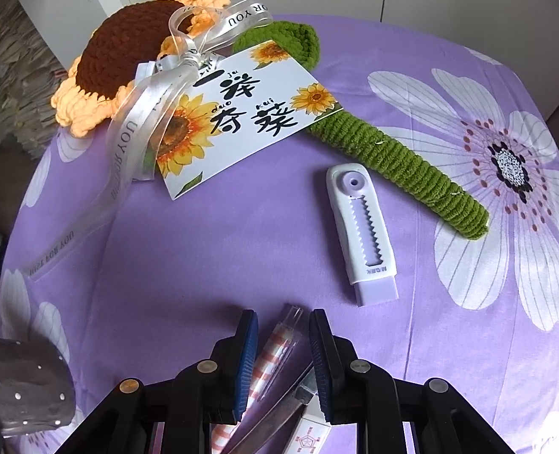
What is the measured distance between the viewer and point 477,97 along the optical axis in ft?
0.573

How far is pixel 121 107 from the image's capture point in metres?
0.119

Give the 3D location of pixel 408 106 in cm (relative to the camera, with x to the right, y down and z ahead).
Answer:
(9.9, -9.6, 17.1)

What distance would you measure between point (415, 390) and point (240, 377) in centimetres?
5.8

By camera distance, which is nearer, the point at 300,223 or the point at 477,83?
the point at 300,223

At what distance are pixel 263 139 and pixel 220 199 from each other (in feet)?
0.145

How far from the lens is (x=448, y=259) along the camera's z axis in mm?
127

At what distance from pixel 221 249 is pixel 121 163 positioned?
81mm

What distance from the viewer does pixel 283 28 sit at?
0.596 feet

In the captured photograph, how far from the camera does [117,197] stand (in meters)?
0.159

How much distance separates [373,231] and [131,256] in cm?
14.2

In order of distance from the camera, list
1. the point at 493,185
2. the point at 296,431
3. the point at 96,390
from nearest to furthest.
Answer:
the point at 296,431
the point at 96,390
the point at 493,185

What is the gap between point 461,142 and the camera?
15.5 centimetres

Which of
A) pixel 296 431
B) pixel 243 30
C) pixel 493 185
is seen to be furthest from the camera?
pixel 243 30

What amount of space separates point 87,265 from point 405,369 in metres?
0.210

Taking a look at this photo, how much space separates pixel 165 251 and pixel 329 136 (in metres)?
0.117

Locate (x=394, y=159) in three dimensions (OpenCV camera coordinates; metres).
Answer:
(0.062, -0.037, 0.129)

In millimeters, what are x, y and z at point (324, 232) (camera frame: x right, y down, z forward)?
(24, 3, 140)

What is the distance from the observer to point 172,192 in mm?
133

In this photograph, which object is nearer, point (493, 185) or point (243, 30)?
point (493, 185)

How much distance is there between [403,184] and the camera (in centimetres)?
13.3

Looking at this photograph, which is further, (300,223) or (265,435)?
(300,223)

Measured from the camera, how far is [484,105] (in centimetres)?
17.0
